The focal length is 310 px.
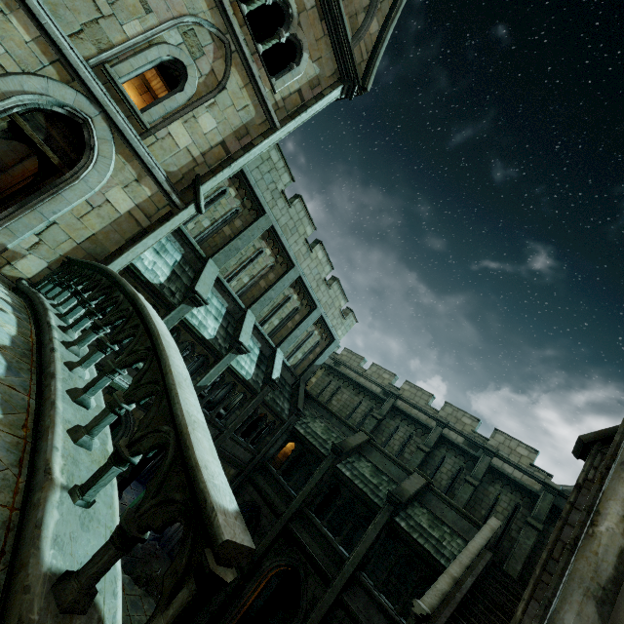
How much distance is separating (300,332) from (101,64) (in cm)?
1359

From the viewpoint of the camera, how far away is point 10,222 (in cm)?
724

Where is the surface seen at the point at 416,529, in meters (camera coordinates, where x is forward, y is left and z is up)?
(13.00, -4.37, -9.08)

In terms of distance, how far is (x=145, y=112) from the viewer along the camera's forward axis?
8.54 meters

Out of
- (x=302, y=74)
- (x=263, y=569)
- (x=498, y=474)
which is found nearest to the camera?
(x=302, y=74)

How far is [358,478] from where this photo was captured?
15.2 meters

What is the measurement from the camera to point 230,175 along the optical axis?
10609mm

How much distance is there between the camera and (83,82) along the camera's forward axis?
24.0ft

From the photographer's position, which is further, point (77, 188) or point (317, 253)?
point (317, 253)

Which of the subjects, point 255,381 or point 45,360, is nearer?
point 45,360

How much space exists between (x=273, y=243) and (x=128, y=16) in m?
9.03

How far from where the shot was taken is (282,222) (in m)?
15.1

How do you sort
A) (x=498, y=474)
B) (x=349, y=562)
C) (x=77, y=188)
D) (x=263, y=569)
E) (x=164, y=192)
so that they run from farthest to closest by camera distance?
(x=498, y=474)
(x=263, y=569)
(x=349, y=562)
(x=164, y=192)
(x=77, y=188)

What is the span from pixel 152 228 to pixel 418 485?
49.6ft

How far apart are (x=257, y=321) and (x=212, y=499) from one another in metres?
14.5

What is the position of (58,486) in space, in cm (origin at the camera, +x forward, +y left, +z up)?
(248, 201, -138)

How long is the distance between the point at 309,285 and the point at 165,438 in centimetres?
1516

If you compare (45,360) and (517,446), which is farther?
(517,446)

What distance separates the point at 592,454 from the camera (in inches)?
248

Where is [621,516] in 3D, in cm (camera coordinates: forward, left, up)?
(103, -102, -68)

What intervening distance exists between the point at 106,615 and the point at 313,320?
16.6 metres

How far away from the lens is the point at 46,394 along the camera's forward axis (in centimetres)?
333

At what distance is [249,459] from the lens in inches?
674
